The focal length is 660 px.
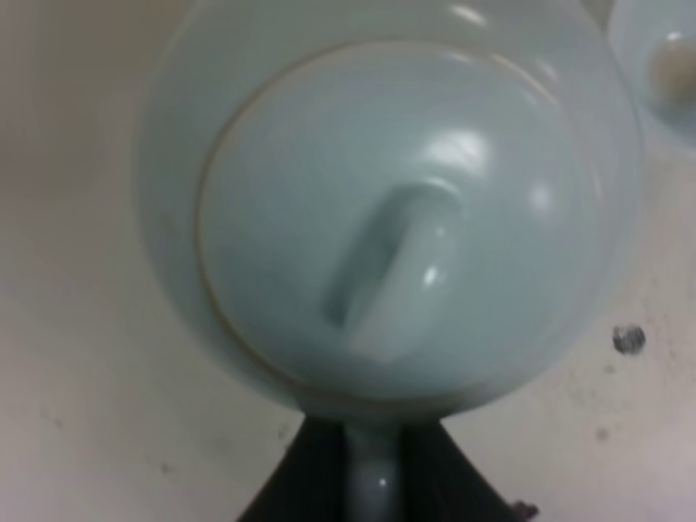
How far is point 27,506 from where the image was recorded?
24.5 cm

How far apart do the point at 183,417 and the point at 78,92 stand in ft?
0.379

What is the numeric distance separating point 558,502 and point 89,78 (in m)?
0.208

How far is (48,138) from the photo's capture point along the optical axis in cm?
22.4

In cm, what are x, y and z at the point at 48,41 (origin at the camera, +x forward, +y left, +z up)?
(21.9, 9.8, 7.1)

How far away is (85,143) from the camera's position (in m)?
0.222

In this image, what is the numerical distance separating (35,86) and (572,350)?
195 millimetres

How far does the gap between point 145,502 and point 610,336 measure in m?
0.170

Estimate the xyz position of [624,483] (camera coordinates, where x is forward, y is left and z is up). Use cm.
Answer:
(21.5, -9.0, -7.2)

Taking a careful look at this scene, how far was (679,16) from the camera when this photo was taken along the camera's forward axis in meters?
0.186

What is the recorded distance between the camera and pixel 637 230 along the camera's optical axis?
0.203m

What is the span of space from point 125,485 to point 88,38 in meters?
0.155

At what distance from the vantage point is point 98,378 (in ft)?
0.760

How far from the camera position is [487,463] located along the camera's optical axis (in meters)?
0.220

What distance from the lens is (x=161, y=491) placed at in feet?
0.782

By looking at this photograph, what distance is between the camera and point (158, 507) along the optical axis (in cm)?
23.9

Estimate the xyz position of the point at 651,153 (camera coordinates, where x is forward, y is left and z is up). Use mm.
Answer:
(202, -92, 32)

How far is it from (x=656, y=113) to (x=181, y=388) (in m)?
0.177
